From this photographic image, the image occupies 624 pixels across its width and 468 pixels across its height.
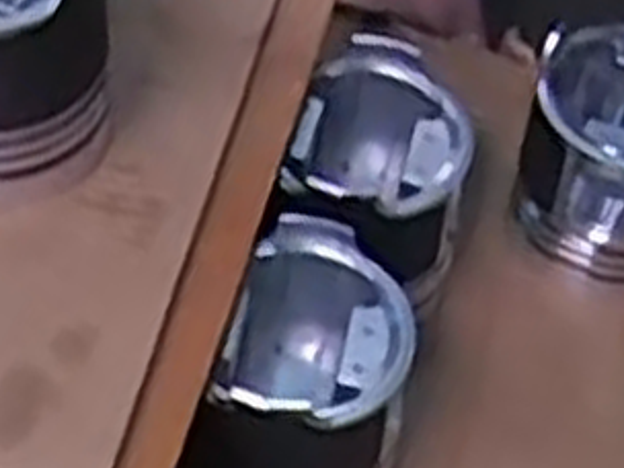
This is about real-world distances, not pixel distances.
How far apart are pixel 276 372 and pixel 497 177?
0.582 feet

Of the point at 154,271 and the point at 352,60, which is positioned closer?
the point at 154,271

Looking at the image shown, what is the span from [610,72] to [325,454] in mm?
257

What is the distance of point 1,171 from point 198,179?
81mm

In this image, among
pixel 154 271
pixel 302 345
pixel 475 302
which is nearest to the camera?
pixel 154 271

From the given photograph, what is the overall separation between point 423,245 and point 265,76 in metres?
0.102

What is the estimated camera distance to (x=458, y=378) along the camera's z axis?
0.737m

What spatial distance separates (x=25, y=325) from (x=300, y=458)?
123mm

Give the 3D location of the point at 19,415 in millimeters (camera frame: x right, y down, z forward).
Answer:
(-107, 67, 578)

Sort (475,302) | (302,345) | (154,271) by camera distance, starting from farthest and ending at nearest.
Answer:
1. (475,302)
2. (302,345)
3. (154,271)

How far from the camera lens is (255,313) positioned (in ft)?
2.277

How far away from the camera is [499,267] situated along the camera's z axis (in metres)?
0.790

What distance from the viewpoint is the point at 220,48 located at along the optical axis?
0.715 meters

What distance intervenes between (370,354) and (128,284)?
0.103m

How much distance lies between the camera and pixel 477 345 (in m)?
0.755

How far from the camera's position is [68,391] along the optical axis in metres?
0.587

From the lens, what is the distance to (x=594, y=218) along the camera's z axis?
29.64 inches

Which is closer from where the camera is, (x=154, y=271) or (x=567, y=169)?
(x=154, y=271)

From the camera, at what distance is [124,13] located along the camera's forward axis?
2.407 ft

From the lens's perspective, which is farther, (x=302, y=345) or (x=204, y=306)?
(x=302, y=345)

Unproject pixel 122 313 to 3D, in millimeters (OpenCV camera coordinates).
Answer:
(-73, 30, 610)

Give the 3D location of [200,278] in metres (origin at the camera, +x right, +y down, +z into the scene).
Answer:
(-0.045, 0.018, 0.636)

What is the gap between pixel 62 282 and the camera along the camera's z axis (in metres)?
0.617
